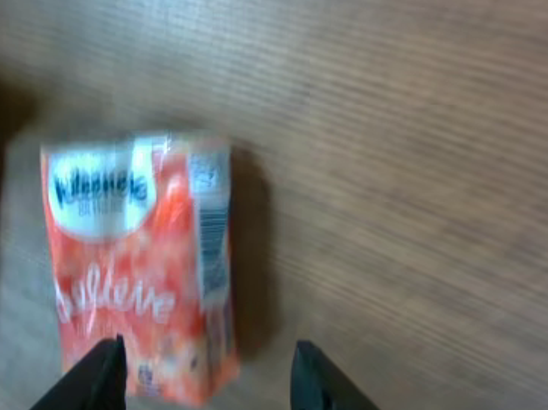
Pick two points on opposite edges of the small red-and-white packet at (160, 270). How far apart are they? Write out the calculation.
True size ≈ 5.3 cm
Endpoints: (54, 275), (228, 267)
Apparent size = √((228 - 54)² + (275 - 267)²) = 174 px
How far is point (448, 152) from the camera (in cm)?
12.9
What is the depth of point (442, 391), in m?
0.134
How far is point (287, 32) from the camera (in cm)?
14.4
